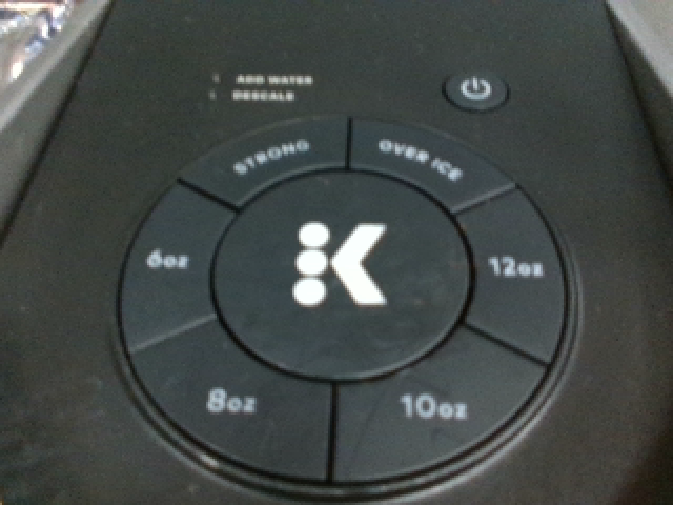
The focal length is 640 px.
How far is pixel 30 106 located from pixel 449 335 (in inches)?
3.29

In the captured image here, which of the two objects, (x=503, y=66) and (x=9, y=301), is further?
(x=503, y=66)

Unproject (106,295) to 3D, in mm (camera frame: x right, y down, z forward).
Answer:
(-36, 6, 96)

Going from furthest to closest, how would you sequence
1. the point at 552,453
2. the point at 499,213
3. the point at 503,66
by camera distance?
the point at 503,66
the point at 499,213
the point at 552,453

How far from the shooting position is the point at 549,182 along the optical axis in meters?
0.11

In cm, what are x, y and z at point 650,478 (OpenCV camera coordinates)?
(3.7, 2.8, 7.9)

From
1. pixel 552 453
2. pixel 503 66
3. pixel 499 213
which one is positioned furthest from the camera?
pixel 503 66

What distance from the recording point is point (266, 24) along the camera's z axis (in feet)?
0.44

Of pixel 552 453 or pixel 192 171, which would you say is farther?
pixel 192 171

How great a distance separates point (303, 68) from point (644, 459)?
90 millimetres

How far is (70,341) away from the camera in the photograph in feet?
0.30

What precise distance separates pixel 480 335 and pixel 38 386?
2.38 inches

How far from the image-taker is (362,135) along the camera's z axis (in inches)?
4.47

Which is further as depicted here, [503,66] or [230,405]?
[503,66]

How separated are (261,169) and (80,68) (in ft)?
0.16

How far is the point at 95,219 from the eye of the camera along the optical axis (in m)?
0.10

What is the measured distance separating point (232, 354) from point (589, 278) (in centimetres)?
5.4

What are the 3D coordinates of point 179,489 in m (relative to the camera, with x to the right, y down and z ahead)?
(-0.020, 0.029, 0.078)

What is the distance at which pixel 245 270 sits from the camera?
9.7cm

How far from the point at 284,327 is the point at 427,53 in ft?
0.22

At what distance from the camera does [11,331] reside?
9.2cm

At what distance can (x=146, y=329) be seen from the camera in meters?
0.09

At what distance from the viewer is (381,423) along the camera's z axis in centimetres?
8.2
